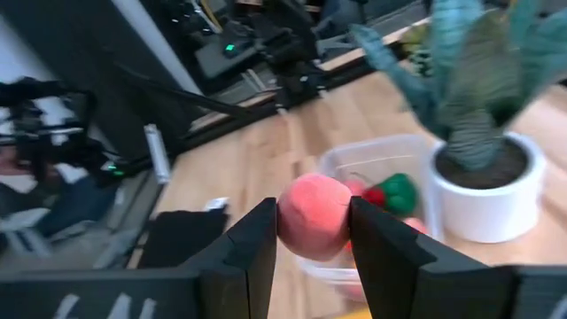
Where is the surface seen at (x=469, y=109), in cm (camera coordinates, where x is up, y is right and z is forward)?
(3.7, 13.0, 20.5)

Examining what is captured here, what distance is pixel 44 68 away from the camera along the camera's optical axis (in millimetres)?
2345

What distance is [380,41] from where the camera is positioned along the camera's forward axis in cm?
25.9

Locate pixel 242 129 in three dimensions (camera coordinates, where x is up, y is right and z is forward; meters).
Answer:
(0.077, -0.119, 0.723)

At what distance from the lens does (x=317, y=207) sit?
0.317ft

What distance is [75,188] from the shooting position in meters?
1.80

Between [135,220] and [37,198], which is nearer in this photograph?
[37,198]

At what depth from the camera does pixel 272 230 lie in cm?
8.7

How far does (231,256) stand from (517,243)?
32.0 centimetres

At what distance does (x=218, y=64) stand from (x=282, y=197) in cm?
111.2

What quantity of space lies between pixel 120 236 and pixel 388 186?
2025 mm

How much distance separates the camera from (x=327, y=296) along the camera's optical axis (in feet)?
1.03

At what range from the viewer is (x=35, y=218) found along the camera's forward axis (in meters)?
1.36

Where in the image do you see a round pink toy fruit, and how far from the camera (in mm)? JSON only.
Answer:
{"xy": [314, 215], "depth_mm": 96}

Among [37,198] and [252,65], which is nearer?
[252,65]

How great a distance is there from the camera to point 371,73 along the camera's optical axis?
66.5 centimetres

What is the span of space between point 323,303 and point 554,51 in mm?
294

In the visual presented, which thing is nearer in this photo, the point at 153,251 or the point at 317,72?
the point at 153,251
